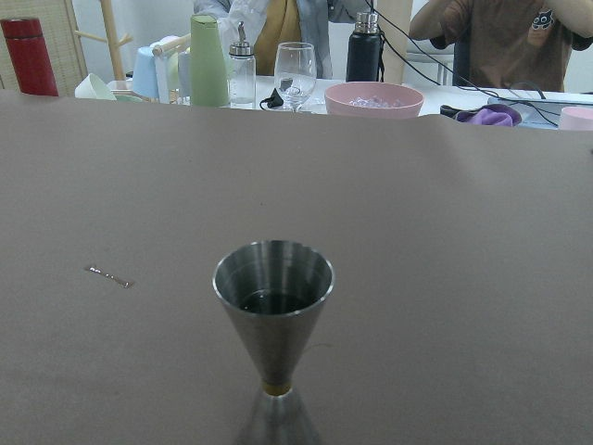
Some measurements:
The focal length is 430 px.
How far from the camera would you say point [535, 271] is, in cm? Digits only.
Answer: 36.3
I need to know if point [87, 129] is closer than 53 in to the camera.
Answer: yes
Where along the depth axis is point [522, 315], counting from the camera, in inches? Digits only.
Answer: 12.5
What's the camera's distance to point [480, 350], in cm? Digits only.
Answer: 28.7
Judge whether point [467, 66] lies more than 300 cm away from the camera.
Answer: no
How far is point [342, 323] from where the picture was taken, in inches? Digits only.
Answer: 12.1
